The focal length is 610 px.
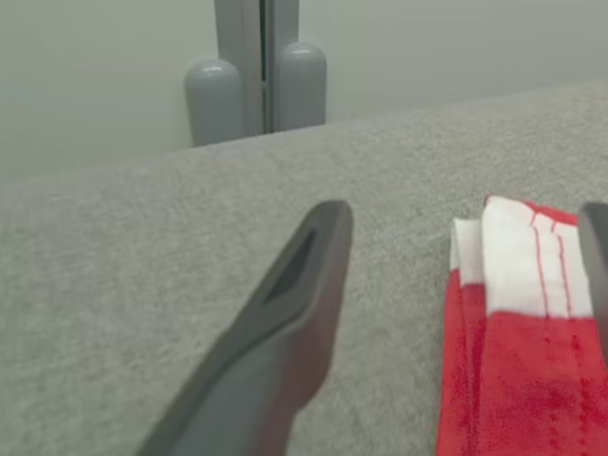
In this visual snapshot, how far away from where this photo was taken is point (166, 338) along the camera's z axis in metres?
0.143

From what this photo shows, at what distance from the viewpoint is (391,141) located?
204 millimetres

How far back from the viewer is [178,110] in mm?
487

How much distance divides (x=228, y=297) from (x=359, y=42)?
39.8cm

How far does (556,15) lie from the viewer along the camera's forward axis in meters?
0.536

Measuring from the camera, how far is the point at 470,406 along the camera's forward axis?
0.121 metres

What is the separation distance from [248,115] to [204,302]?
36.6cm

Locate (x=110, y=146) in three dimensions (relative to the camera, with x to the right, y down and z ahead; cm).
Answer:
(-13.4, -6.0, 49.0)

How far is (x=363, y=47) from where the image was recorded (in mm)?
510

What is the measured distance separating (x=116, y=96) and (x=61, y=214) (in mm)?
306

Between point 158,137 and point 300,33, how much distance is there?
0.131 m

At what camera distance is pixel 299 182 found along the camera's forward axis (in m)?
0.188

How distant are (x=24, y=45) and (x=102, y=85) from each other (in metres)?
0.050

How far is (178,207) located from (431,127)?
86 millimetres

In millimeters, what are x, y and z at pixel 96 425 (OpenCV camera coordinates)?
(-36, 36, 129)

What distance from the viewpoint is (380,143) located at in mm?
203

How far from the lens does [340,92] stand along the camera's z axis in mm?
535

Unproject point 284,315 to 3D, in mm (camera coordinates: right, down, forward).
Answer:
(-2, 11, 85)
